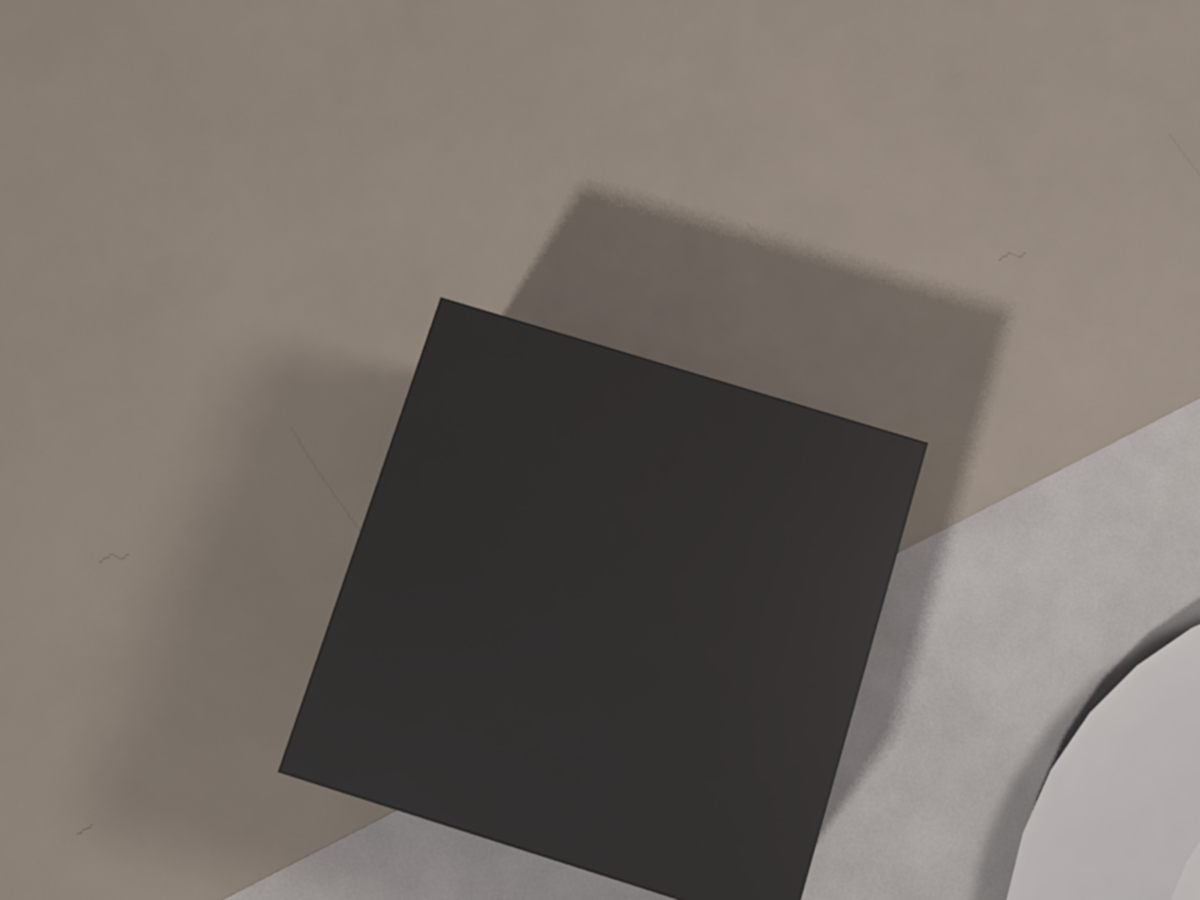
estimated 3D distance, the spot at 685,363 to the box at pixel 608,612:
12.8 centimeters.
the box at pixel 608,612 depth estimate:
46.5 centimeters.
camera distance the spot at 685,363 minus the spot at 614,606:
10.4 centimeters.
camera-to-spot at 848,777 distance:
54.1 centimeters.
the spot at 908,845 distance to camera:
53.7 centimeters.
